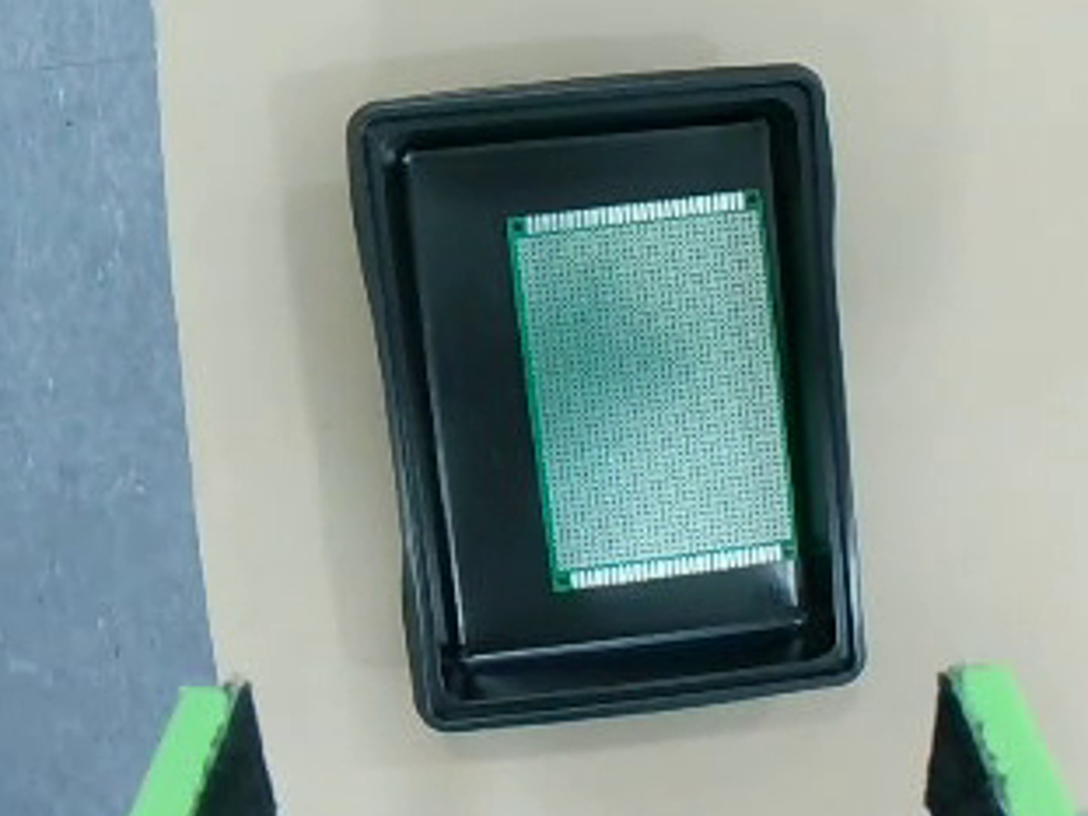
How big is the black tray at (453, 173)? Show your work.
Actual size: about 19.0 cm
Opposite edges: (580, 83), (650, 710)
Apparent size = sqrt((650 - 580)^2 + (710 - 83)^2) = 631 px
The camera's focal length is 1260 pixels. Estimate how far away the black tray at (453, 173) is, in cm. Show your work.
Distance = focal length * actual size / apparent size = 1260 * 19.0 / 631 = 37.9 cm
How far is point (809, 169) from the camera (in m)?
0.36
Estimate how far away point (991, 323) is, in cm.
40.5
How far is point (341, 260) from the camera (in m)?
0.39
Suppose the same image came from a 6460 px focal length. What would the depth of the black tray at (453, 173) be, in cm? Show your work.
Distance = focal length * actual size / apparent size = 6460 * 19.0 / 631 = 194.5 cm
